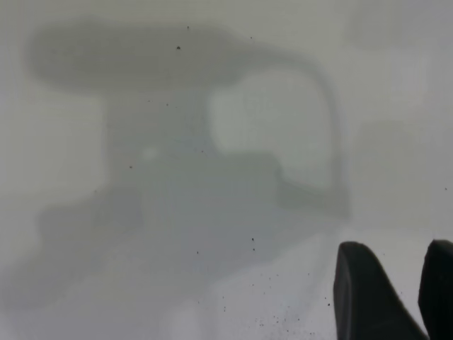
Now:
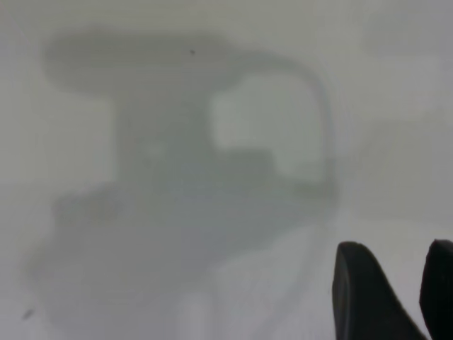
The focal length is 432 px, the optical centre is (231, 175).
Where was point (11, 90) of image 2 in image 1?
out of view
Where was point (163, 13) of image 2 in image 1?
out of view
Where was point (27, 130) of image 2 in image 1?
out of view
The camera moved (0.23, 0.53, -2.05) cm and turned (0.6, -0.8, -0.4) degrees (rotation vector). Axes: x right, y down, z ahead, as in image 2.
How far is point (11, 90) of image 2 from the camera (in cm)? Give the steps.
Same point in image 1: out of view, so can't triangulate
Depth by eye ≈ 24.5 cm
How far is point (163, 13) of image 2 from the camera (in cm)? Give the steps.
Same point in image 1: out of view, so can't triangulate
Depth by eye ≈ 25.4 cm
